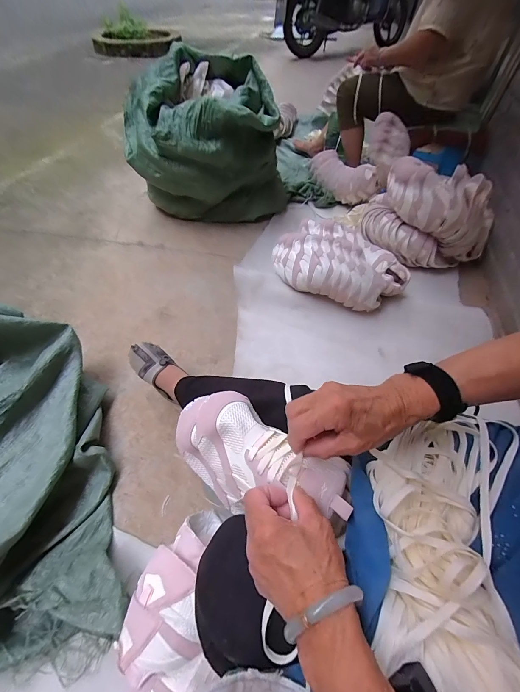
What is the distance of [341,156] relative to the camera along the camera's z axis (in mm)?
1549

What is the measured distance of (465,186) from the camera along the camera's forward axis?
3.274 feet

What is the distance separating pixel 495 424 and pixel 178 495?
1.958ft

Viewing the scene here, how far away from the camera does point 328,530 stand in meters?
0.257

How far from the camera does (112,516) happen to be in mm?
621

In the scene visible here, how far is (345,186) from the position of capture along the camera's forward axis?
135.1 cm

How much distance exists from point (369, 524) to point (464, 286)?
1.088 m

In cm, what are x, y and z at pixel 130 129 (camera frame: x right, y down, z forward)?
(-51.0, -85.2, 116.8)

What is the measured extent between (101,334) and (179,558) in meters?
0.724

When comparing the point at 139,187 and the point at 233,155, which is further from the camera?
the point at 139,187

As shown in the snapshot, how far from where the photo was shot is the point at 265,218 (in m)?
1.354

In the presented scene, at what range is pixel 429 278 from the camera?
3.637ft

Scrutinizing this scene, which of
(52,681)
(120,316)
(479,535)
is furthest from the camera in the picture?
(120,316)

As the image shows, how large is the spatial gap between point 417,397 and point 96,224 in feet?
5.048

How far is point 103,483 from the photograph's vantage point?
0.634 meters

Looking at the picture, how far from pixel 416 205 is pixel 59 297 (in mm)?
1266

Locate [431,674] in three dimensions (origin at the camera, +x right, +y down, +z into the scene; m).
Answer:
(0.131, 0.252, 0.227)

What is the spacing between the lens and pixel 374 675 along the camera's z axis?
18.5cm

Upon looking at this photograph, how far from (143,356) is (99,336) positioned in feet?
1.111

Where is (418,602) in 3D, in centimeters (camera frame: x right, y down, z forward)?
(14.0, 22.7, 26.4)

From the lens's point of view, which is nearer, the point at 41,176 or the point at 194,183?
the point at 194,183

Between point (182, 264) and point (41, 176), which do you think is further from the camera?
point (41, 176)

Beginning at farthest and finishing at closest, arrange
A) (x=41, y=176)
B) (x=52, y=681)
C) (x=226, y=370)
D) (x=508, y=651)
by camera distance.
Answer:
(x=41, y=176) > (x=226, y=370) > (x=52, y=681) > (x=508, y=651)
